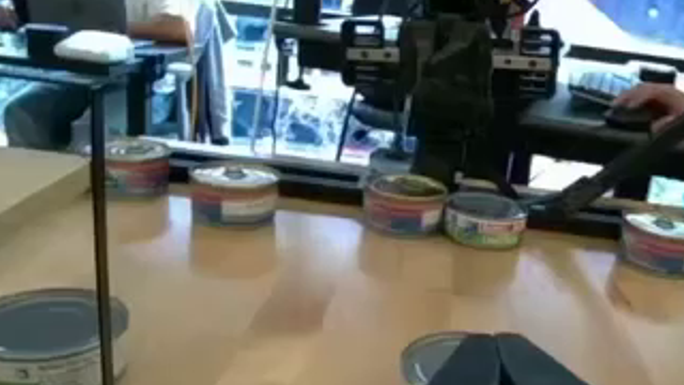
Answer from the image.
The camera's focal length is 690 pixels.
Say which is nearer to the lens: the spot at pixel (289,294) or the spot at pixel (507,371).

The spot at pixel (507,371).

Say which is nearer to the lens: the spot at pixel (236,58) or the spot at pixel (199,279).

The spot at pixel (199,279).

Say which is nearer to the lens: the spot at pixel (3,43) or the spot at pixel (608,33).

The spot at pixel (3,43).

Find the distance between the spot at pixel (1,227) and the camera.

10.2 inches.

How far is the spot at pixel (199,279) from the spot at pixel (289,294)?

2.8 inches.

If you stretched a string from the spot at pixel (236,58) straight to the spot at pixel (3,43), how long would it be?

32.0 inches.

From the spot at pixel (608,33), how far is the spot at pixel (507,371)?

111.4 inches.

